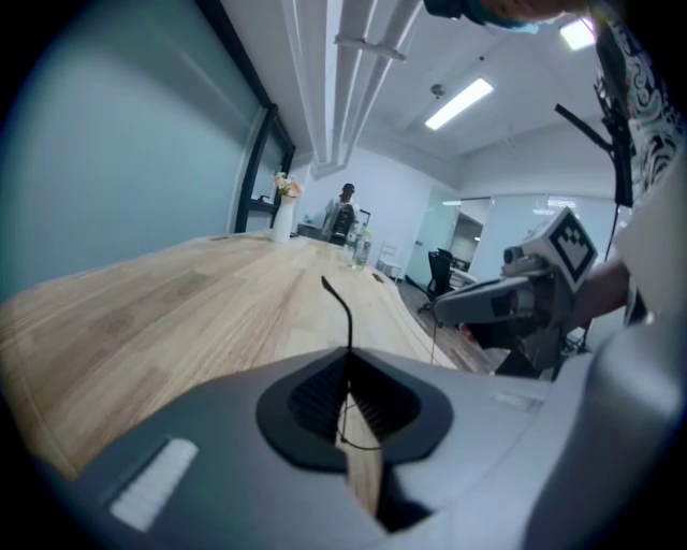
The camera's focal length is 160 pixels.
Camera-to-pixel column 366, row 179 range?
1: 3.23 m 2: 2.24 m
1
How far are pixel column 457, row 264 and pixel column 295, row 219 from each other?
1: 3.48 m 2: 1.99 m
1
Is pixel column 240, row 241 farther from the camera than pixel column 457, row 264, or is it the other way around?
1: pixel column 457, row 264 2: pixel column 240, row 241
1
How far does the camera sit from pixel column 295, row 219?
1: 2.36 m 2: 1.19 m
1
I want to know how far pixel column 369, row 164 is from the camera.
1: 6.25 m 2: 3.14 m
2
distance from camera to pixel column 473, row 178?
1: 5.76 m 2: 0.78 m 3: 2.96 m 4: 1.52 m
3
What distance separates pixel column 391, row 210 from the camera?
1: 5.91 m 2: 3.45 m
2
